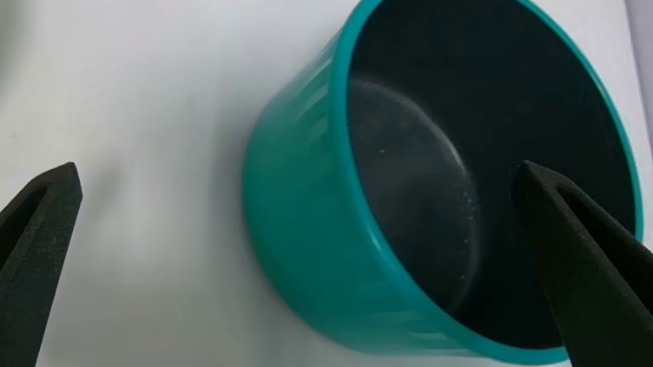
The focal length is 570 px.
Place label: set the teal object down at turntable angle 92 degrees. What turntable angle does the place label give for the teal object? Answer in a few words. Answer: 92 degrees
Please report the distance between the lens and pixel (644, 264). Answer: 95 millimeters
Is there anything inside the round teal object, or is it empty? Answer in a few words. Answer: It is empty
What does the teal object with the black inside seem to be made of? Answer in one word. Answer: Plastic
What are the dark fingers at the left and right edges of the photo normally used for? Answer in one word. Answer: Gripping
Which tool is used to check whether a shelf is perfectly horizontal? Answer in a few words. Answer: A spirit level
Is pixel (179, 140) in front of pixel (537, 356), as seen from the camera? Answer yes or no. Answer: No
